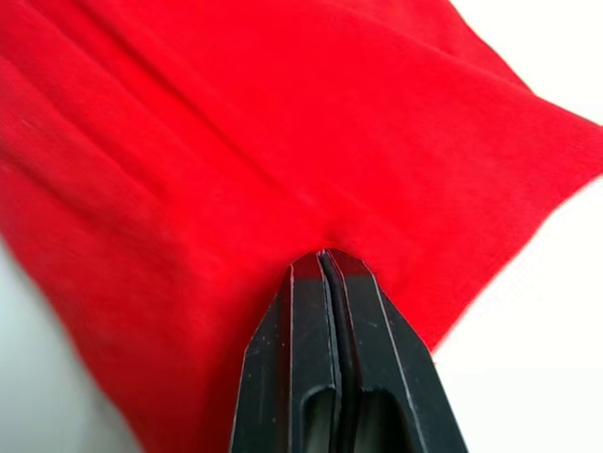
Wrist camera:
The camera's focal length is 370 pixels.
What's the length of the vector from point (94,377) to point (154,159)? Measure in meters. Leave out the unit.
0.053
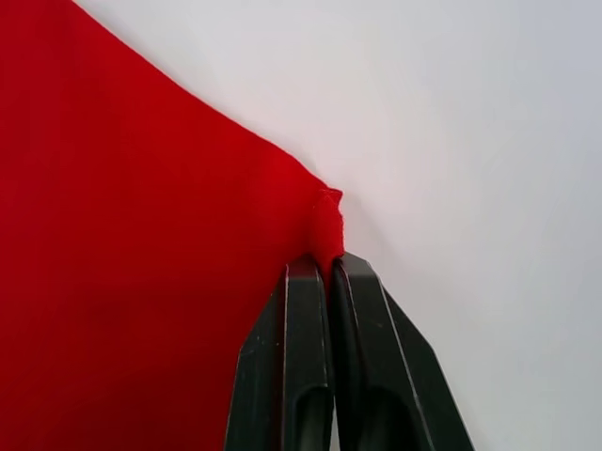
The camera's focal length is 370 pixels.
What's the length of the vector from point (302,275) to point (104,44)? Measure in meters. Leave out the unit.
0.111
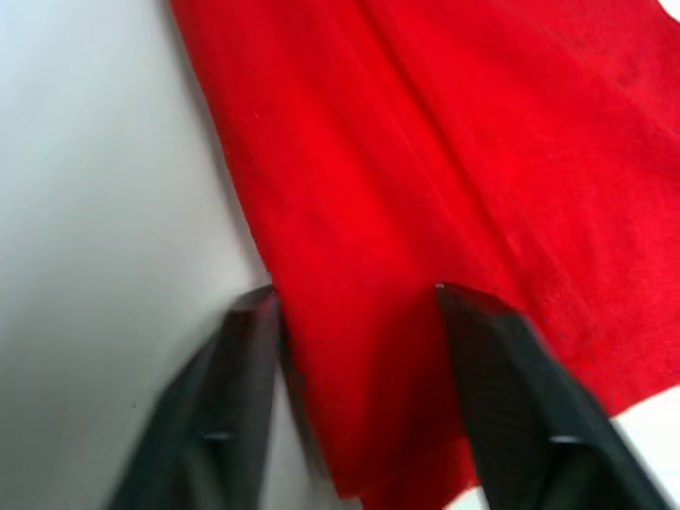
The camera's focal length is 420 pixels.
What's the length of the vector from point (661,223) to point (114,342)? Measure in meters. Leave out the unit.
0.145
